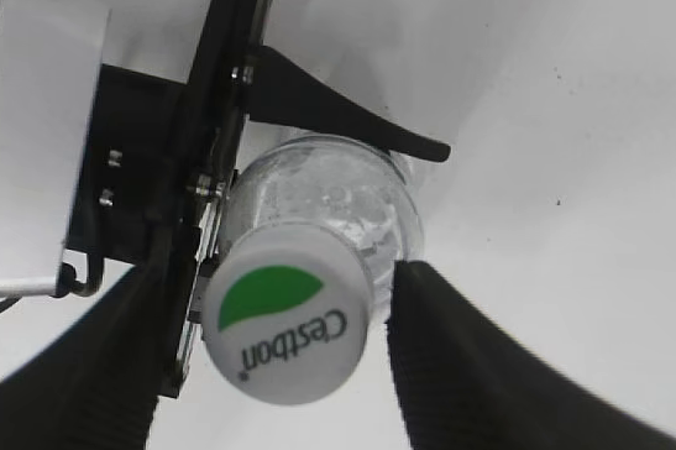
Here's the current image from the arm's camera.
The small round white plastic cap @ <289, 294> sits 16 millimetres from the gripper's fingertips.
